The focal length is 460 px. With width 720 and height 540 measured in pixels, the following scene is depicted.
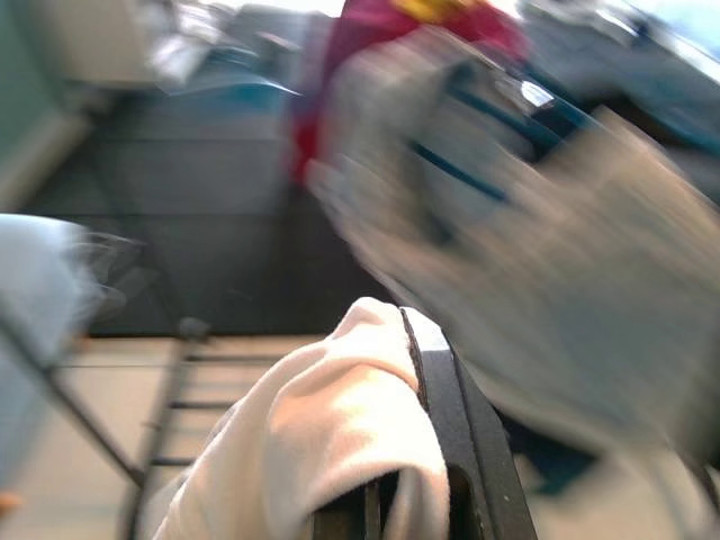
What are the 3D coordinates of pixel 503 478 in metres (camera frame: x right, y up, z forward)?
(0.021, -0.030, 0.063)

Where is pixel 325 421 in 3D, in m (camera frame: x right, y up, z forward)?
(-0.005, -0.023, 0.067)

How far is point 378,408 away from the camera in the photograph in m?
0.066

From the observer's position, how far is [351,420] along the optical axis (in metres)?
0.064

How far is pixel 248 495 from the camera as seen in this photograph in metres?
0.086

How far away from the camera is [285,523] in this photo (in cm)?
6.7

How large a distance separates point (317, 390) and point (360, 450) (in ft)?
0.050

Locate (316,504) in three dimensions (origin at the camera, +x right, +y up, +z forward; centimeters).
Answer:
(-0.5, -3.2, 6.0)

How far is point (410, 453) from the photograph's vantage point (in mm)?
61

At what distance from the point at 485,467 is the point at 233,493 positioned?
0.051m

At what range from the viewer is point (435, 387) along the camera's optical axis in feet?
0.241

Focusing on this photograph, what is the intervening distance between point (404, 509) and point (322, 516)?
11 millimetres

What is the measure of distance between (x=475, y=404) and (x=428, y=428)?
0.038 ft

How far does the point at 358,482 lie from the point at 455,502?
0.014 meters

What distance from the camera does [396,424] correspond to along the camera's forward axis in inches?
2.52

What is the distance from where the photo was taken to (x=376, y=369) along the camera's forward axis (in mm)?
73

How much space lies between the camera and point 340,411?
0.067m
